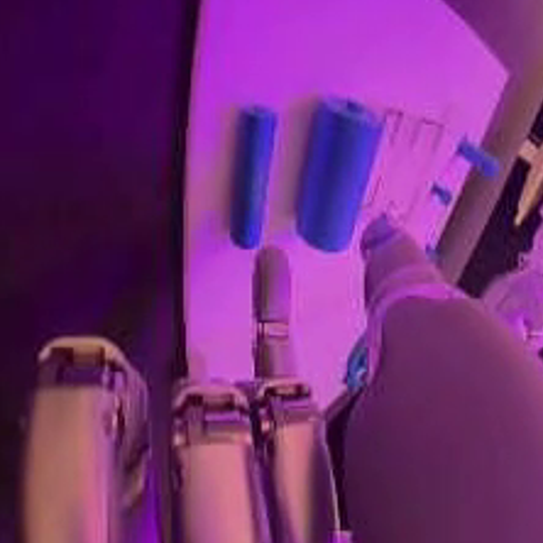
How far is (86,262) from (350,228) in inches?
4.80

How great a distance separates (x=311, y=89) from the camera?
0.151 m

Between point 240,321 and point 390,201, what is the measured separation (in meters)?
0.123

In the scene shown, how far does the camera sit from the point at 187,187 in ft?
0.435

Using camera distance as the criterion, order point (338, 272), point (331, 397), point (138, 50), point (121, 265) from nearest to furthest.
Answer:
point (138, 50)
point (121, 265)
point (338, 272)
point (331, 397)

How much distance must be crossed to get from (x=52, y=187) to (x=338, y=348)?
0.993 feet

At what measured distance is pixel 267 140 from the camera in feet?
0.442

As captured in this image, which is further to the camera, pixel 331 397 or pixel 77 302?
pixel 331 397

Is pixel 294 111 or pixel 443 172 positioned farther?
pixel 443 172

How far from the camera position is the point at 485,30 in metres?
0.228

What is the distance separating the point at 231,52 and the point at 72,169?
0.208 ft

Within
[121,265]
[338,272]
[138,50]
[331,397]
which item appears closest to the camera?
[138,50]

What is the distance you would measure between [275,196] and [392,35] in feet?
0.328

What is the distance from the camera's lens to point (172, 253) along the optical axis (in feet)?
0.486

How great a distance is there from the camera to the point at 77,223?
4.40 inches

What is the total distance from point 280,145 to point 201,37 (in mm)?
59

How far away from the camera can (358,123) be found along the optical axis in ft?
0.460

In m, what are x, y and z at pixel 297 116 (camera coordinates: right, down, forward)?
(0.010, -0.059, 0.153)

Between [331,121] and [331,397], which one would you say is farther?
[331,397]

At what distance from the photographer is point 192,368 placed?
0.188 metres

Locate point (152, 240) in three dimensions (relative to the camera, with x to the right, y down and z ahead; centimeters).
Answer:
(-5.0, -1.1, 13.8)

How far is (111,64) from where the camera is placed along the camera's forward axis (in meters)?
0.095

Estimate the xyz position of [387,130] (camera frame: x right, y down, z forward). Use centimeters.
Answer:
(6.7, -7.1, 18.9)
